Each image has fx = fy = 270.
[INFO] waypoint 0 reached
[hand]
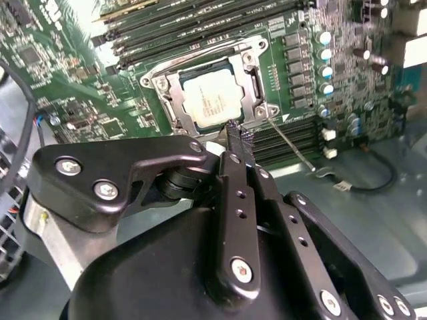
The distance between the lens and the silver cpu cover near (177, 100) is 21 centimeters.
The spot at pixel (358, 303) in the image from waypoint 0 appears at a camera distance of 8 centimeters.
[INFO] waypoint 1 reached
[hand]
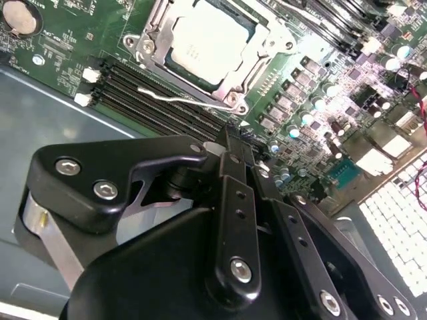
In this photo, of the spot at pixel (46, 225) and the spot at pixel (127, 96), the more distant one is the spot at pixel (127, 96).
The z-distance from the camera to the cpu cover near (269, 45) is 18 centimeters.
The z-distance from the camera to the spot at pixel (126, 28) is 18 centimeters.
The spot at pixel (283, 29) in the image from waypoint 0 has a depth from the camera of 19 centimeters.
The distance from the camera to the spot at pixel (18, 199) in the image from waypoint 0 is 25 centimeters.
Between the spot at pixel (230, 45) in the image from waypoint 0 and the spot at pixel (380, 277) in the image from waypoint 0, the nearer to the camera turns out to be the spot at pixel (380, 277) in the image from waypoint 0.
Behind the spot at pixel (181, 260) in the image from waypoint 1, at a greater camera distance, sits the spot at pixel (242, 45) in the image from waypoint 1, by 11 centimeters.
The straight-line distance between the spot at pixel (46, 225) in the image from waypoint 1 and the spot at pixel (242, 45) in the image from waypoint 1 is 15 centimeters.
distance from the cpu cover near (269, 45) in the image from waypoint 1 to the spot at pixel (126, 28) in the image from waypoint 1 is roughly 10 centimeters
